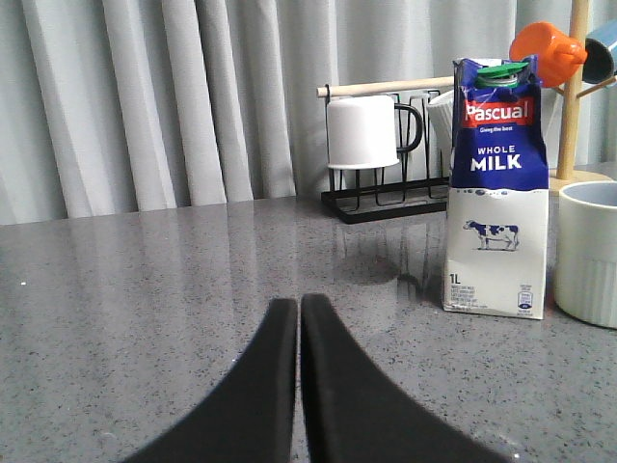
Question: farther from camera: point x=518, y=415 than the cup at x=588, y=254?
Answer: no

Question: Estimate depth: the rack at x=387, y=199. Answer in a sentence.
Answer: The camera is separated from the rack at x=387, y=199 by 0.710 metres.

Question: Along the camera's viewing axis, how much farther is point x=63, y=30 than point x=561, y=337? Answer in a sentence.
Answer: Seen from the camera, point x=63, y=30 lies further off than point x=561, y=337 by about 0.329 metres.

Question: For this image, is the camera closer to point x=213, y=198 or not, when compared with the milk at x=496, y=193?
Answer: no

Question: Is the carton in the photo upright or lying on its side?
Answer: Upright

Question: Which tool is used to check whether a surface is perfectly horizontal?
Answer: A spirit level

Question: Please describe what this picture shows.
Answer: The picture shows a speckled grey surface with a carton, a white cup, a black rack holding a white mug, and other hanging mugs on the right, with pale curtain-like folds in the background.

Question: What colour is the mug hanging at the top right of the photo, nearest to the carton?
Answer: The mug is orange.

